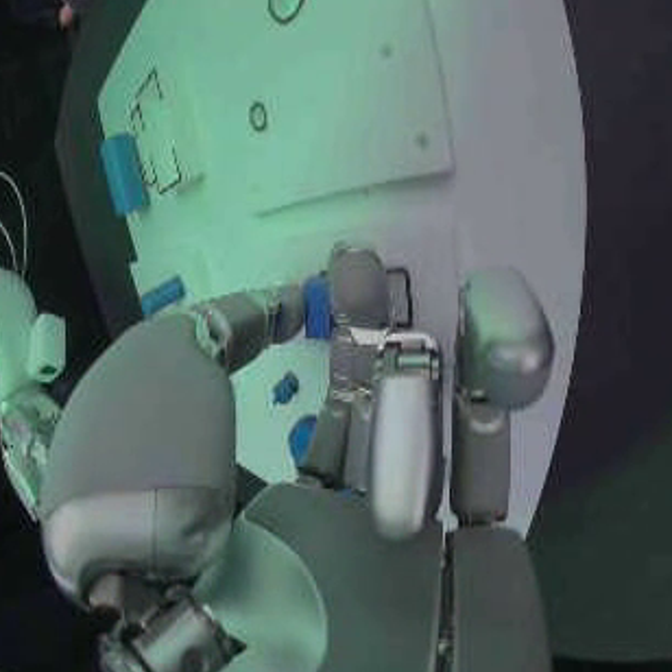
point <522, 470> vs point <29, 378> nearer camera - Point <522, 470>
point <204, 208> vs point <332, 197> nearer camera - Point <332, 197>
point <230, 64> vs point <208, 282> nearer camera - Point <230, 64>
